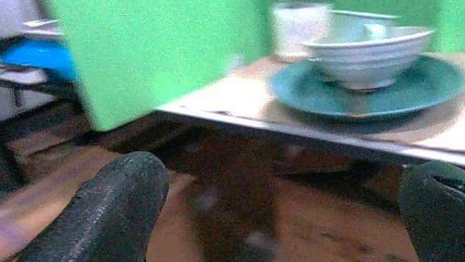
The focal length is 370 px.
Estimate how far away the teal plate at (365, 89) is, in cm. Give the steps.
Real span ≈ 21.1 cm
Endpoints: (273, 93), (463, 85)
Apparent span = √((463 − 273)² + (93 − 85)²) = 190 px
Distance = focal length × real span ÷ apparent span = 370 × 21.1 ÷ 190 = 41.1 cm
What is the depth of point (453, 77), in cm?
42.9
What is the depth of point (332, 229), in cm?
64.1
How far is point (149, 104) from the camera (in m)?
0.528
